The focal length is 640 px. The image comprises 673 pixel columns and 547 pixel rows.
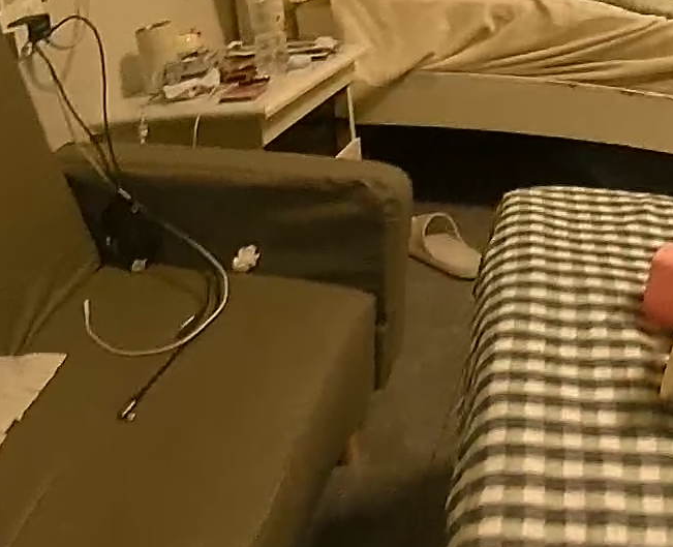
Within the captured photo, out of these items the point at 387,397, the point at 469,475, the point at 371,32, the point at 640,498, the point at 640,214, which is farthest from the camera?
the point at 371,32

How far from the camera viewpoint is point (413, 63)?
1442mm

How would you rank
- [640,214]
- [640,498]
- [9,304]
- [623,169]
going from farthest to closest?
[623,169], [9,304], [640,214], [640,498]

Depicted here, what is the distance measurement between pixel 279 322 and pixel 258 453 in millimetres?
211

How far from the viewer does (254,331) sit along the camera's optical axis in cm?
77.2

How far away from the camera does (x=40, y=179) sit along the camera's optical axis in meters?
0.88

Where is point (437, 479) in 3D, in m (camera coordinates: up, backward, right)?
(-0.310, -0.918, 0.151)

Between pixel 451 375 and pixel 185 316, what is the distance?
51.5cm

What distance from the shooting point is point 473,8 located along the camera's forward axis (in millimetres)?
1355

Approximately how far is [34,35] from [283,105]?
0.45m

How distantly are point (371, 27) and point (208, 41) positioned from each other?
0.40 m

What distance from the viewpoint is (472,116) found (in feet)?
4.78

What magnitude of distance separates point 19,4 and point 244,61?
0.47m

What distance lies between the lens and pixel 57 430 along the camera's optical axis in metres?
0.67

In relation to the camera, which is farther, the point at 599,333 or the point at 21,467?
the point at 21,467

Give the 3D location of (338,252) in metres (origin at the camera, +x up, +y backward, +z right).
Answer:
(0.027, -0.845, 0.002)

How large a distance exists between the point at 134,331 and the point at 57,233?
23.9 cm

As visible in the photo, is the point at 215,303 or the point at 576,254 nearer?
the point at 576,254

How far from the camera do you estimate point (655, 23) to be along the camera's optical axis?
1202 millimetres

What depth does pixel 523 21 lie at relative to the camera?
132.2 centimetres

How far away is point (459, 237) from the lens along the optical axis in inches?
57.88

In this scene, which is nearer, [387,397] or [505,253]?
[505,253]

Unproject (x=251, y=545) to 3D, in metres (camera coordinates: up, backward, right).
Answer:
(-0.233, -0.519, -0.080)
